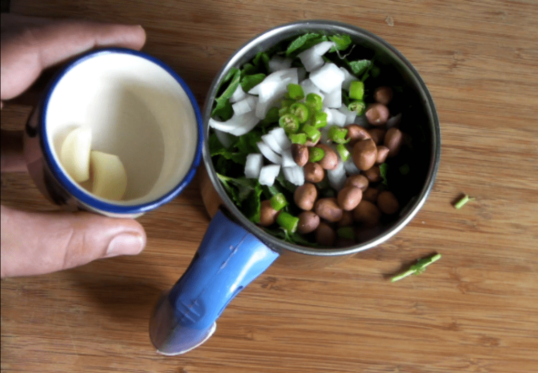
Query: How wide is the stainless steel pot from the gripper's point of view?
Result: About 0.090 meters
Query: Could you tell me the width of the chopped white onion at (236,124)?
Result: About 0.010 meters
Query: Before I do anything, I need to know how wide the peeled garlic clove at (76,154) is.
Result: About 0.013 meters
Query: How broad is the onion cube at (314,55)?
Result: About 0.010 meters
